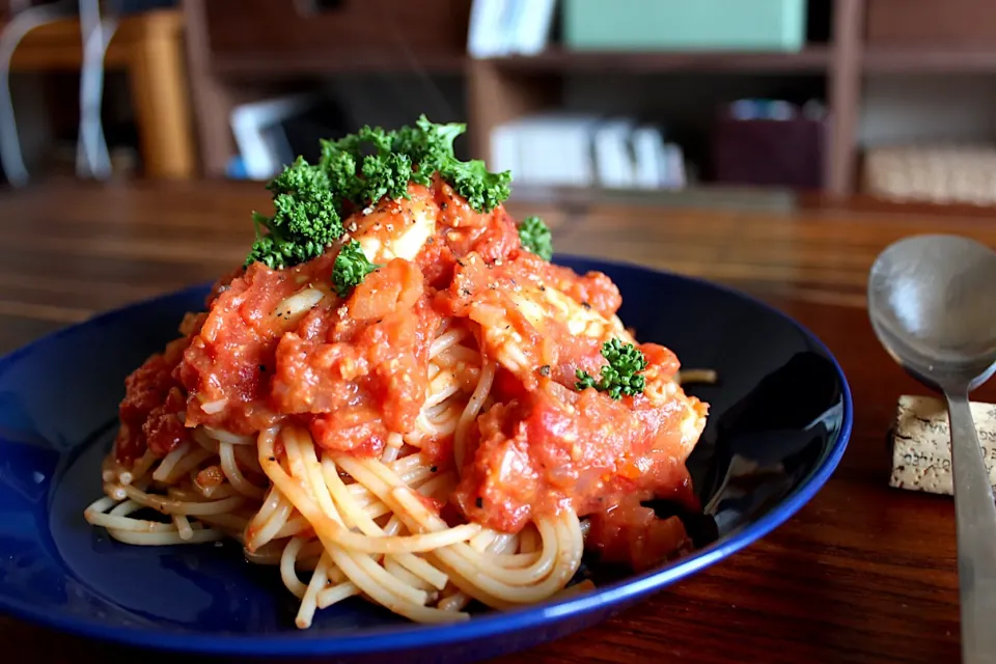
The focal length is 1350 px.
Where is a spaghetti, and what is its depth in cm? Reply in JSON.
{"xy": [406, 422], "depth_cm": 34.2}
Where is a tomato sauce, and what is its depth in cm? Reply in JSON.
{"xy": [389, 376], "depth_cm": 33.9}
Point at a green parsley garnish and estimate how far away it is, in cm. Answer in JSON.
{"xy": [364, 186], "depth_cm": 36.9}
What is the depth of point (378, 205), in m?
0.366
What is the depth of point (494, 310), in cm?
35.0
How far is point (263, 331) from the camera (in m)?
0.353
